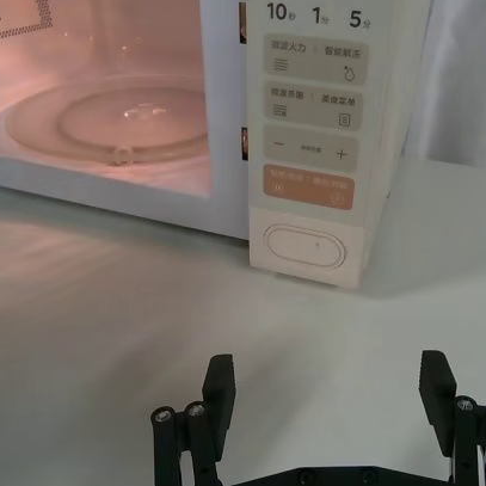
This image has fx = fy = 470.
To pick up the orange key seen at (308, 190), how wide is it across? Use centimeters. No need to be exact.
The orange key seen at (308, 190): about 2 cm.
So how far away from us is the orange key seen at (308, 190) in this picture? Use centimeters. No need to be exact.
30 cm.
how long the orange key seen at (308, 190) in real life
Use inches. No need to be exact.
2 in end to end.
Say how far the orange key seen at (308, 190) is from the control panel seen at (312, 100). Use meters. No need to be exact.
Somewhere around 0.06 m.
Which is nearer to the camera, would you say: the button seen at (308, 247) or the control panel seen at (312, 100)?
The control panel, I think.
